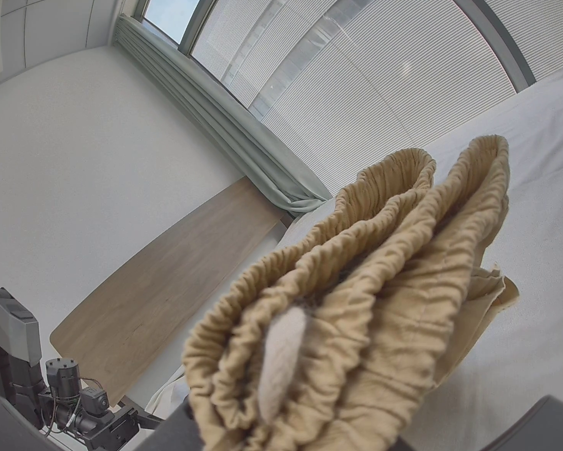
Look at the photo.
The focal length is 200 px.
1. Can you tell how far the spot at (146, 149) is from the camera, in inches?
41.2
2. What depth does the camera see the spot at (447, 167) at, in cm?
50.8
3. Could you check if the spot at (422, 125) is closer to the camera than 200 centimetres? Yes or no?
Yes
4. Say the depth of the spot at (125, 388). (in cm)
49.9
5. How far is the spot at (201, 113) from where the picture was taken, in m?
1.216
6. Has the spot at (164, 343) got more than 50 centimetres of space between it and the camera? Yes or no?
Yes
